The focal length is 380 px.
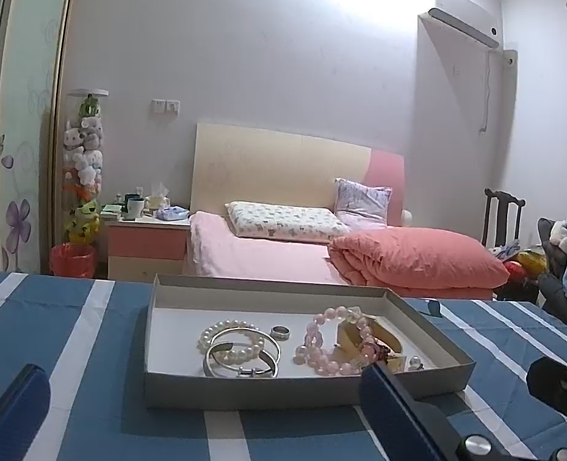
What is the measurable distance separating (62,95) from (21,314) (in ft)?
6.908

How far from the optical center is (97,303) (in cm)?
40.0

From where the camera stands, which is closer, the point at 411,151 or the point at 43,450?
the point at 43,450

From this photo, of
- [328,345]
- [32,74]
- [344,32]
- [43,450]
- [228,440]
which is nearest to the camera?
[43,450]

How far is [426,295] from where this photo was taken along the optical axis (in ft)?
4.561

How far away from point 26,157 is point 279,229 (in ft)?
4.536

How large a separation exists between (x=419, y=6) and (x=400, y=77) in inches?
27.55

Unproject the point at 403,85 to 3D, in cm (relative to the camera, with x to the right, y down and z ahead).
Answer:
(93.8, -108.2, 257.5)

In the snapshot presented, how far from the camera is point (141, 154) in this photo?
2.162m

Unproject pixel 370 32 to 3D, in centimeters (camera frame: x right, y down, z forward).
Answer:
(68.8, -142.3, 241.1)

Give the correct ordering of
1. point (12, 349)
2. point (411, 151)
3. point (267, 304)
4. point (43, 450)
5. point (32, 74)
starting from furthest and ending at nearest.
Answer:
point (411, 151)
point (32, 74)
point (267, 304)
point (12, 349)
point (43, 450)

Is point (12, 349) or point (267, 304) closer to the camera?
point (12, 349)

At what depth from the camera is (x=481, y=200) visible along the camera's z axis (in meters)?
3.033

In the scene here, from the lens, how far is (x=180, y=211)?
211.6 cm

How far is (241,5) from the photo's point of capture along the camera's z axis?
2.122 metres

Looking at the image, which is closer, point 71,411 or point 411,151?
point 71,411

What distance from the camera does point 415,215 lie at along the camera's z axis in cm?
282.8

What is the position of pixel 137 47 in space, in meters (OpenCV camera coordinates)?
(-0.841, -1.154, 1.997)

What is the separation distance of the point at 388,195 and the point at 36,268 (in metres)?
2.317

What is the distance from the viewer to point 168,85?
2.115 metres

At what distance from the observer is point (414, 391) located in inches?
12.53

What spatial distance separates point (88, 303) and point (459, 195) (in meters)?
3.104

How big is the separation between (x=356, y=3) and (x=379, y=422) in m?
2.859
